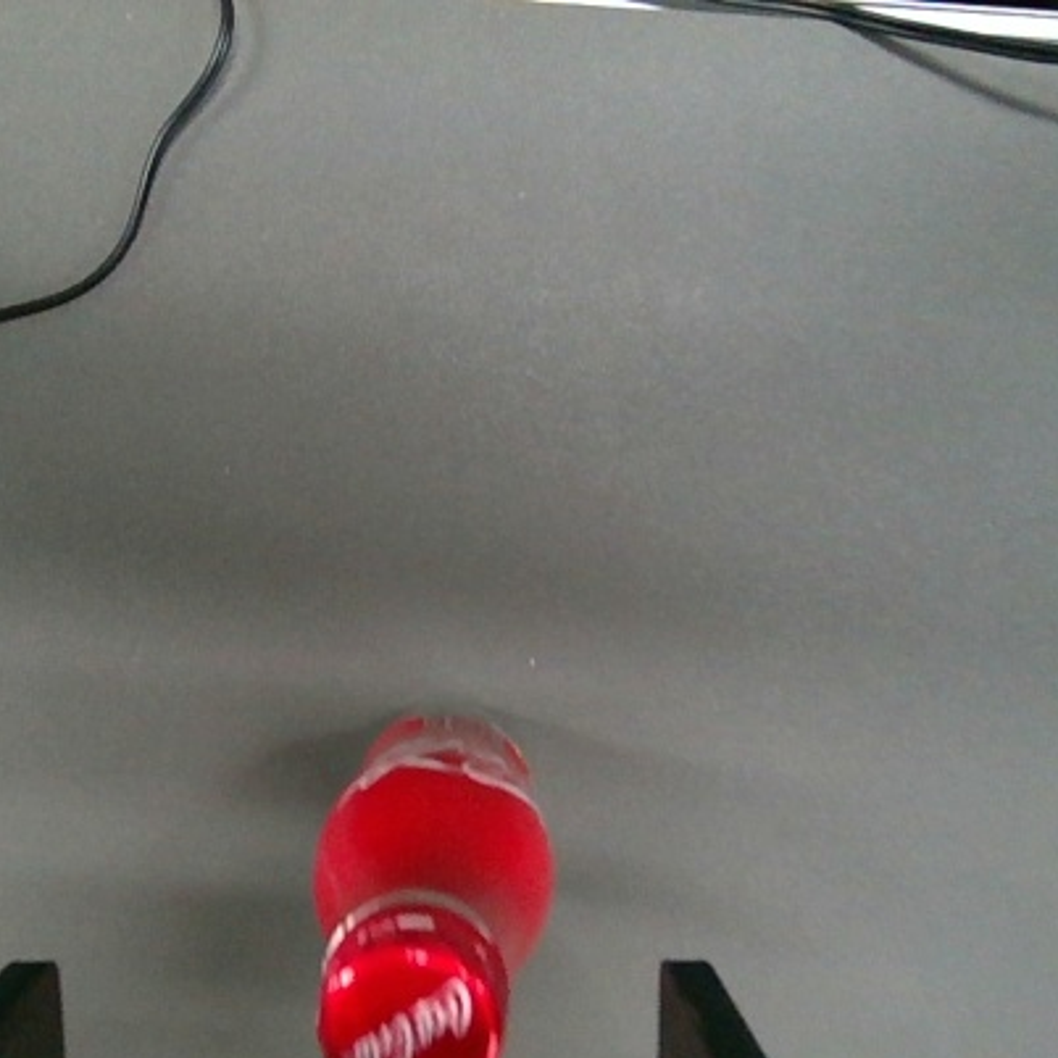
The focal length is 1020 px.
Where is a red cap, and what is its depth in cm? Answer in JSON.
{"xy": [414, 975], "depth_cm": 13.8}
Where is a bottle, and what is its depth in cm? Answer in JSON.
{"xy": [432, 880], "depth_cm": 16.8}
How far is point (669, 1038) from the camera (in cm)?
13.1
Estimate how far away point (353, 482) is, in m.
0.319
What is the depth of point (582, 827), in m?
0.320
